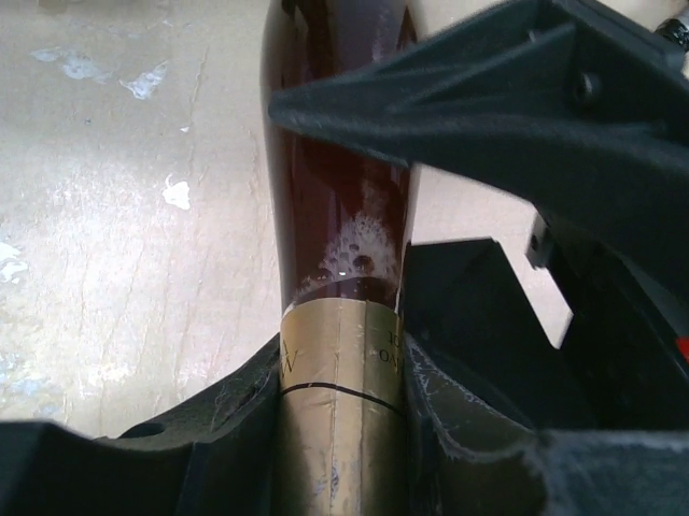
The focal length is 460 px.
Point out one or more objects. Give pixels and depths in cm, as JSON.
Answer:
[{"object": "wine bottle", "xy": [339, 215], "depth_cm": 11.8}]

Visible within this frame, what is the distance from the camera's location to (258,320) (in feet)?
1.072

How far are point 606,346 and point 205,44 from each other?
0.284m

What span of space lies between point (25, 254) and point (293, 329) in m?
0.261

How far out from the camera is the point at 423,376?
10.0cm

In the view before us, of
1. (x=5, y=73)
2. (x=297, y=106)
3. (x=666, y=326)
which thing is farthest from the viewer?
(x=5, y=73)

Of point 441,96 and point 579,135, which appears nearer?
point 579,135

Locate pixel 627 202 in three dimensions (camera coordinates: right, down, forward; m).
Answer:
(0.047, -0.009, 0.073)

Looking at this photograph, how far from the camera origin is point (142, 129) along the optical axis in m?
0.295

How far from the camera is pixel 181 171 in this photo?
0.303 m

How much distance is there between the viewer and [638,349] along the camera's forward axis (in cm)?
10.3

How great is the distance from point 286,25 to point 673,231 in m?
0.111

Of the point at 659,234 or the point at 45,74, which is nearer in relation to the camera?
the point at 659,234

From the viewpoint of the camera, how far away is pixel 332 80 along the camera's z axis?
0.399ft

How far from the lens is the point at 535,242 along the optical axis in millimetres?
170

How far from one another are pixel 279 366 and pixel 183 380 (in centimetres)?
24.3

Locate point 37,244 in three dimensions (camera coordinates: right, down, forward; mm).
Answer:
(-188, -8, 293)

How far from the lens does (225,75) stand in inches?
11.80
